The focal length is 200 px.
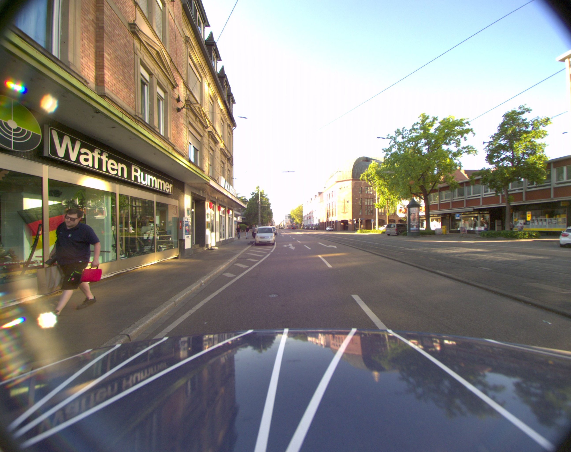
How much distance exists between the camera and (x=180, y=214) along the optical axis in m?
9.53

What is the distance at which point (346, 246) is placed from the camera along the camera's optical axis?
15.0m

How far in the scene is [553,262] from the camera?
790 centimetres

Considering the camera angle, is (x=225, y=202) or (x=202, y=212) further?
(x=225, y=202)

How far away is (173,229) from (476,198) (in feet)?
123

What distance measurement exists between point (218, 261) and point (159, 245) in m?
2.76

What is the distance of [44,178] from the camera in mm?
3945

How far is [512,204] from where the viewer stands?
24.3 meters

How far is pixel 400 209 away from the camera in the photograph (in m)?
44.5

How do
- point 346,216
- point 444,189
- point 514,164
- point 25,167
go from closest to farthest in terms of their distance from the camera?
point 25,167 < point 514,164 < point 444,189 < point 346,216

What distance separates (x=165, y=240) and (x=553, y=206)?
3742 centimetres

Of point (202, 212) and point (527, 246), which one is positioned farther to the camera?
point (527, 246)

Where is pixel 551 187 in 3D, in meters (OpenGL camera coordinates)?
(27.40, 4.20, -20.77)

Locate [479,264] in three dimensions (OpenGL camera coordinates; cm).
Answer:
(737, -138, -765)

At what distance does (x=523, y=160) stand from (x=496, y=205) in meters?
6.59

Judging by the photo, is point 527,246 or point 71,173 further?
point 527,246

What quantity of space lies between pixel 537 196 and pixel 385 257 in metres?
26.3

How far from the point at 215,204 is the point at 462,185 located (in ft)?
117

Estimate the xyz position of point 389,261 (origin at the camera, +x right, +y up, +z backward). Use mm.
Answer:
(4398, -1423, -8582)

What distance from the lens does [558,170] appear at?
2035cm

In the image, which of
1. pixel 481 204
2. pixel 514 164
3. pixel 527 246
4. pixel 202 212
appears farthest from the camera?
pixel 481 204

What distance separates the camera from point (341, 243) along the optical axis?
55.2 feet

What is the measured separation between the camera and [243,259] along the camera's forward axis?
10.5 meters
